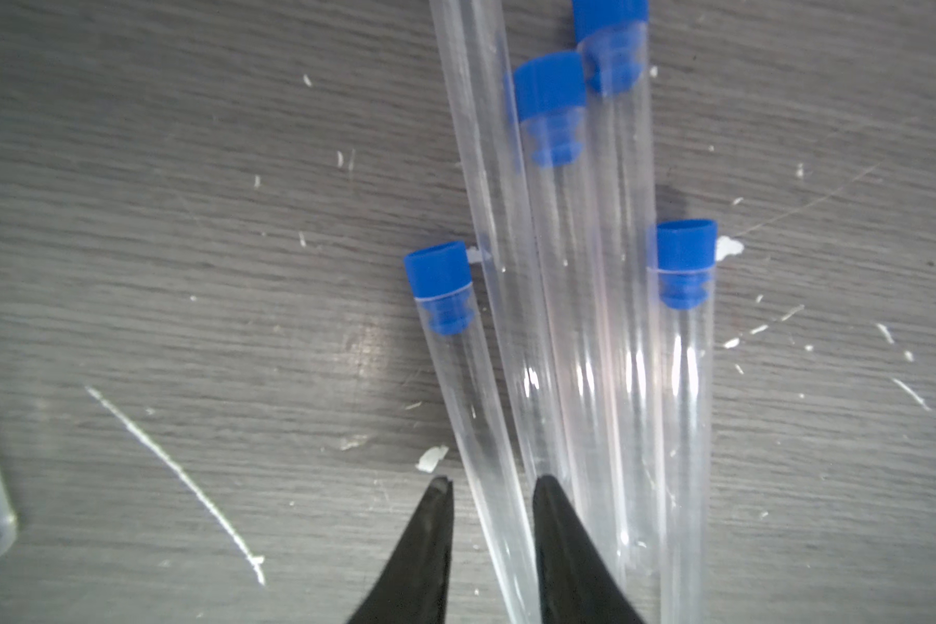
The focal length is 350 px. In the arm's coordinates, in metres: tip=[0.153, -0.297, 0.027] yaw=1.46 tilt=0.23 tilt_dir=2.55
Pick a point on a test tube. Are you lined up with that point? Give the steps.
Test tube: at (504, 510)
Going straight down, the gripper lands at: (478, 462)
Error right in the picture ≈ 0.008 m
Error up in the picture ≈ -0.018 m
Picture right, in the arm's axes = (cos(yaw), sin(yaw)) = (cos(1.46), sin(1.46)) = (0.111, 0.994)
Picture up, in the arm's axes = (-sin(yaw), cos(yaw)) = (-0.994, 0.111)
Move = error right × picture right + error up × picture up = 0.008 × (0.111, 0.994) + (-0.018) × (-0.994, 0.111) = (0.019, 0.006) m
Goal = tip + move = (0.153, -0.297) + (0.019, 0.006) = (0.172, -0.291) m
Distance to move = √(0.019² + 0.006²) = 0.01992 m
Lined up (within 0.02 m)? 0.01992 < 0.02, so yes
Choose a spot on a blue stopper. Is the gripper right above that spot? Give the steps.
Blue stopper: at (684, 239)
Going straight down, the gripper lands at: (478, 462)
Error right in the picture ≈ 0.050 m
Error up in the picture ≈ 0.065 m
Picture right, in the arm's axes = (cos(yaw), sin(yaw)) = (cos(1.46), sin(1.46)) = (0.111, 0.994)
Picture up, in the arm's axes = (-sin(yaw), cos(yaw)) = (-0.994, 0.111)
Move = error right × picture right + error up × picture up = 0.050 × (0.111, 0.994) + 0.065 × (-0.994, 0.111) = (-0.059, 0.057) m
Goal = tip + move = (0.153, -0.297) + (-0.059, 0.057) = (0.094, -0.240) m
Distance to move = √((-0.059)² + 0.057²) = 0.082 m
Lined up (within 0.02 m)? 0.082 ≥ 0.02, so no
